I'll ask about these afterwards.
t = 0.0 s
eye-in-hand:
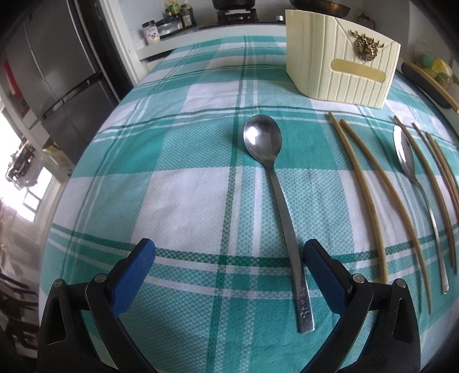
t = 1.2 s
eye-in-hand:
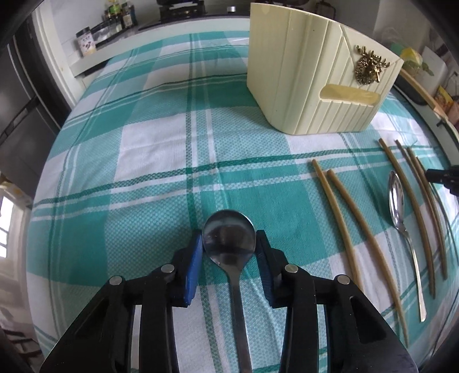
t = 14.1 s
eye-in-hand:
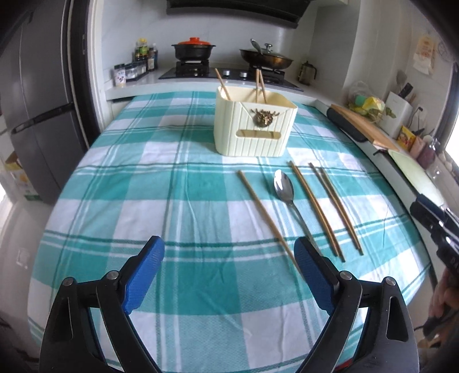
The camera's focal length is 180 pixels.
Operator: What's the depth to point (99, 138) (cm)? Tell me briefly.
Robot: Somewhere near 39.4 cm.
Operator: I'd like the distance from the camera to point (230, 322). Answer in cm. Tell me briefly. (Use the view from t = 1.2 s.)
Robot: The depth is 9.6 cm.
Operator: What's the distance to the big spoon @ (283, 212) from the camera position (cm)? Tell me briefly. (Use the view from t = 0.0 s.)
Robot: Somewhere near 12.5 cm.
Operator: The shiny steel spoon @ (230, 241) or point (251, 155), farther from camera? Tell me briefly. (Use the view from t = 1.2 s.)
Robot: That's point (251, 155).
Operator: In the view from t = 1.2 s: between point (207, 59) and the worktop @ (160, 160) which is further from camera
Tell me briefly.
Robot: Probably point (207, 59).
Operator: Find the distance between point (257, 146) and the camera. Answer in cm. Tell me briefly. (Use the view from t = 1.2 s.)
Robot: It's roughly 16.6 cm from the lens.
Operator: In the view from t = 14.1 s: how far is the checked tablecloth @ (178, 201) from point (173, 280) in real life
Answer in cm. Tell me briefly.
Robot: About 13.1 cm.
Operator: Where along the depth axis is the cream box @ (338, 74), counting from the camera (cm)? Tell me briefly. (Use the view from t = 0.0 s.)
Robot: It's 15.8 cm away.
